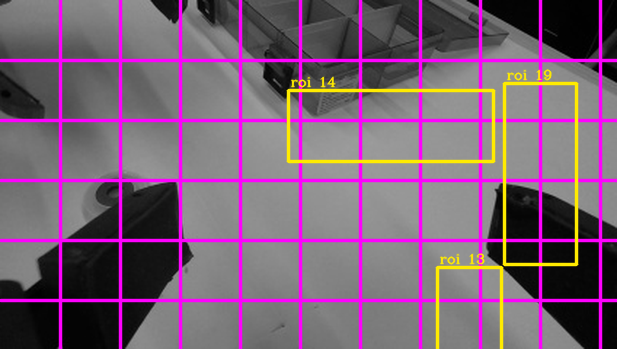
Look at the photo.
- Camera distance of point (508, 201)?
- 0.082 metres
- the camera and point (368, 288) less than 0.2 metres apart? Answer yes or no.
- yes
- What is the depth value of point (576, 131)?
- 0.266 metres
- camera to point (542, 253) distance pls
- 0.075 metres
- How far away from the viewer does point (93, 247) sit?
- 0.058 metres
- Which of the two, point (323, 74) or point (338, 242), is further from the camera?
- point (323, 74)
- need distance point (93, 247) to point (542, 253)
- 0.097 metres
